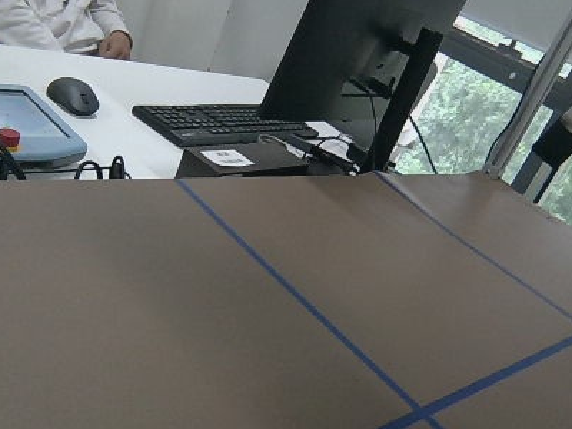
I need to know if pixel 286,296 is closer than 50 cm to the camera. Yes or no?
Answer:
no
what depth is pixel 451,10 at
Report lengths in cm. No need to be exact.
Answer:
roughly 128 cm
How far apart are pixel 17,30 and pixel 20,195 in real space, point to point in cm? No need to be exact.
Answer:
roughly 110 cm
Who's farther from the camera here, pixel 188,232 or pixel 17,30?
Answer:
pixel 17,30
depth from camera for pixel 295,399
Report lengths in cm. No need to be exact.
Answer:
roughly 52 cm
